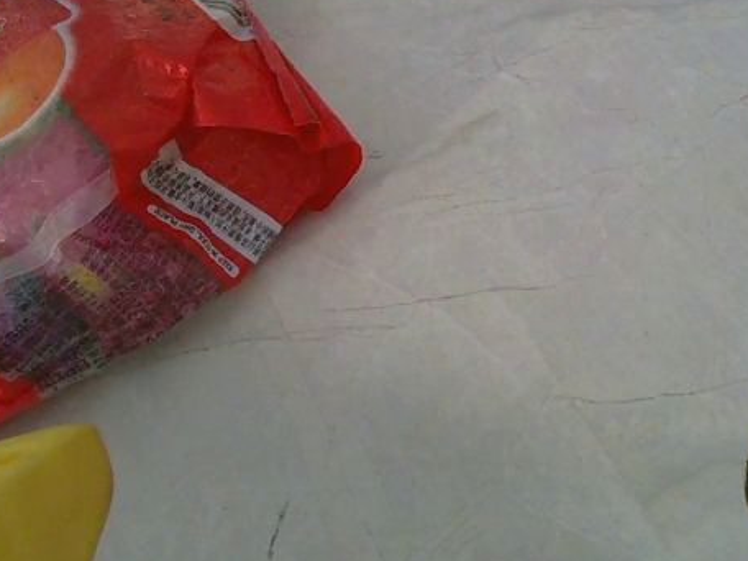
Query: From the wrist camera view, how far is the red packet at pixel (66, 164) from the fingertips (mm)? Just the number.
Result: 109
